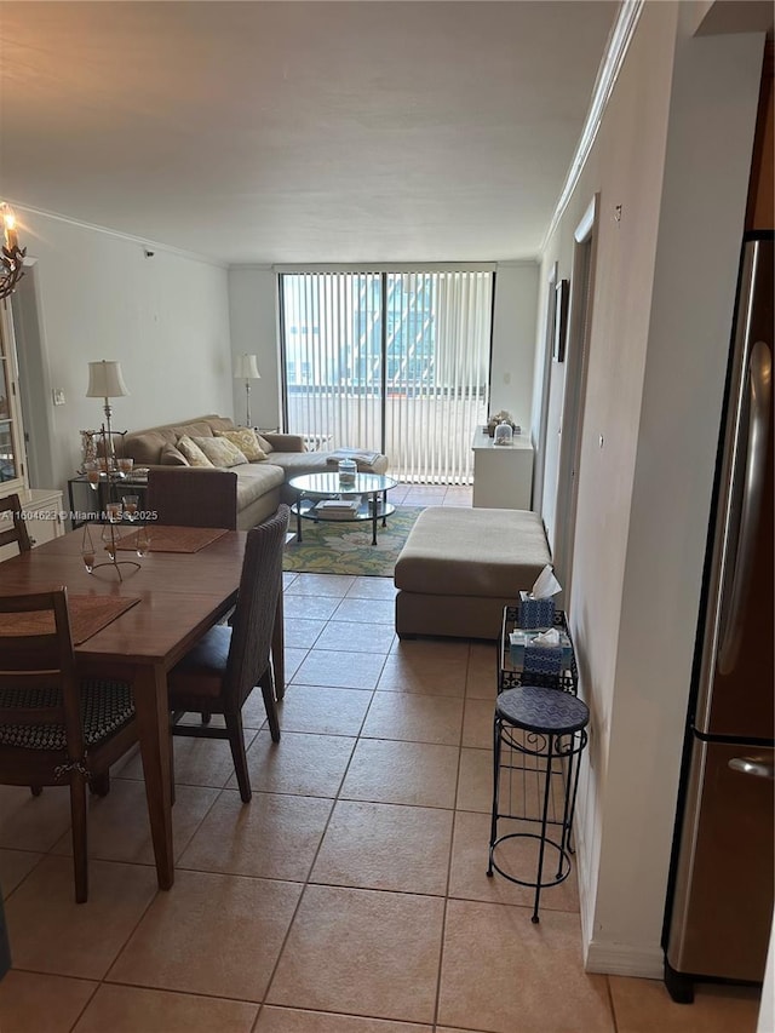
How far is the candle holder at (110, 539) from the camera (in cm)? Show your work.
Endpoints: (118, 505), (118, 581)
Actual size ≈ 29.1 cm
Size in pixels = 581 - 505 = 76 px
Focal length ≈ 710 px
Distance from the camera = focal length × actual size / size in pixels = 710 × 29.1 / 76 = 271.9 cm
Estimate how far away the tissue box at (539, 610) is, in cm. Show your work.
Endpoints: (518, 612), (555, 612)
Actual size ≈ 14.0 cm
Size in pixels = 555 - 518 = 37 px
Distance from the camera = focal length × actual size / size in pixels = 710 × 14.0 / 37 = 268.6 cm
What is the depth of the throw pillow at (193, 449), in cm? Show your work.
Endpoints: (183, 434), (210, 468)
Actual size ≈ 38.1 cm
Size in pixels = √((210 - 183)² + (468 - 434)²) = 43 px
Distance from the camera = focal length × actual size / size in pixels = 710 × 38.1 / 43 = 629.1 cm
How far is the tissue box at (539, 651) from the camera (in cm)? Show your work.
Endpoints: (508, 651), (572, 651)
Actual size ≈ 21.7 cm
Size in pixels = 572 - 508 = 64 px
Distance from the camera = focal length × actual size / size in pixels = 710 × 21.7 / 64 = 240.7 cm
